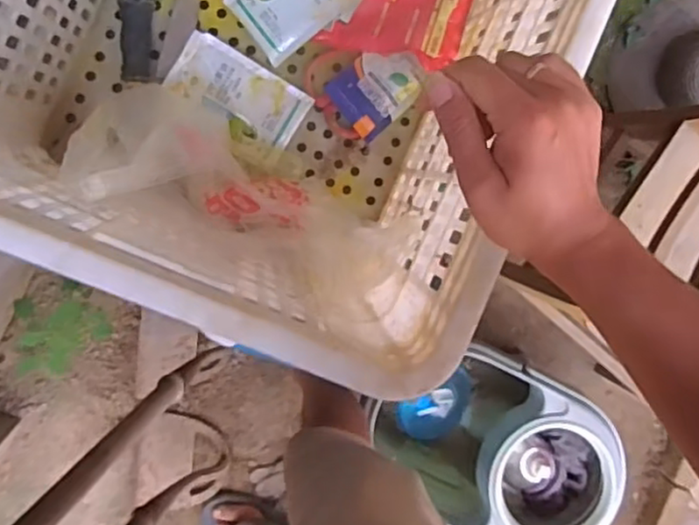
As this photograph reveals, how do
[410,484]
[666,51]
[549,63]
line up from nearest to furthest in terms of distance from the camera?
[549,63]
[410,484]
[666,51]

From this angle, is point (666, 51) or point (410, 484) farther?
point (666, 51)

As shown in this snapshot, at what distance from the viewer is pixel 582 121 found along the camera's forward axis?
358mm

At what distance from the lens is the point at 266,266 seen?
1.820ft

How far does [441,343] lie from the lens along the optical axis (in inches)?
15.98

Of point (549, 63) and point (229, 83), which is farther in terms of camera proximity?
point (229, 83)

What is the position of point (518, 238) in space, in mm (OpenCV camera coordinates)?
(92, -15, 363)

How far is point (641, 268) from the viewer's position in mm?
364

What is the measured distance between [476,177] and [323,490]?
0.53 meters

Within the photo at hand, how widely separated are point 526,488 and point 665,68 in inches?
34.76

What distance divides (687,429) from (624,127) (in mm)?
895

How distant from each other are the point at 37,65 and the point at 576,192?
423 millimetres

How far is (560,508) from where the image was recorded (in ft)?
4.21

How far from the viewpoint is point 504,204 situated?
350 mm

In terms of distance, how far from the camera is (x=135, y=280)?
1.224 feet

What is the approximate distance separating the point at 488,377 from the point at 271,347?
3.392 feet

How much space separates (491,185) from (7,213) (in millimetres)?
260

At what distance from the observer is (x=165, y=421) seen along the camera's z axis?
144.6 centimetres

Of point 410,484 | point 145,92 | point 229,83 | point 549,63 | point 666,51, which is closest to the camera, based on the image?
point 549,63

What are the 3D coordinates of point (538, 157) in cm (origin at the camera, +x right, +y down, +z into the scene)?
(9.7, -5.5, 33.8)

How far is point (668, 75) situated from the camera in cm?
136.3

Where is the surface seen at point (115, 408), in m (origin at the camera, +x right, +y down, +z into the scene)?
(-0.439, 0.264, 1.333)
